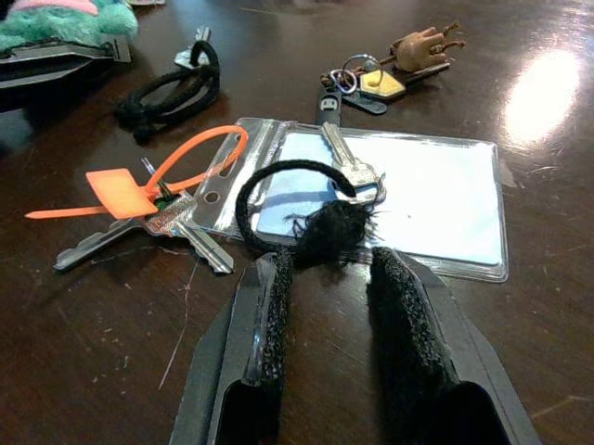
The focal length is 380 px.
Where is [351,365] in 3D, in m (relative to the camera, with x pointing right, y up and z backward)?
(0.015, -0.040, -0.102)

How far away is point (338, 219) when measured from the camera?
121mm

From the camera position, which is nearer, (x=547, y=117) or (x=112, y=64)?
(x=547, y=117)

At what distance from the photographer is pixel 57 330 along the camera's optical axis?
11.6 cm

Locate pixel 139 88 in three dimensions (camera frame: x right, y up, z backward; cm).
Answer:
(-9.2, 7.5, -21.7)

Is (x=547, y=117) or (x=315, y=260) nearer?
(x=315, y=260)

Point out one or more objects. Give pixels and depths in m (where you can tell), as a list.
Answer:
- silver key [349, 162]: 0.147 m
- orange tag [122, 193]: 0.126 m
- clear badge holder [418, 203]

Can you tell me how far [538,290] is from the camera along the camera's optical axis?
0.371ft

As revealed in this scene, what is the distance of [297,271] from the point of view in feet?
0.41

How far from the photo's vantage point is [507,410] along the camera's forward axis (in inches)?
2.41

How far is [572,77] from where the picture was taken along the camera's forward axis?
19.1cm

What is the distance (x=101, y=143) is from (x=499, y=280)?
183 millimetres

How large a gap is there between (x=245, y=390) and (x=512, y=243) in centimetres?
10.2

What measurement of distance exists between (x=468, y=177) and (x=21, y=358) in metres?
0.16

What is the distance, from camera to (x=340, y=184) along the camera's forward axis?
13.6cm

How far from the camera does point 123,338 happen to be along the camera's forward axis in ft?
0.37

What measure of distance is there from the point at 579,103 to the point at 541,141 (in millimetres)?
39

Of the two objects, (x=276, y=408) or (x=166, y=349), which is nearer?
(x=276, y=408)
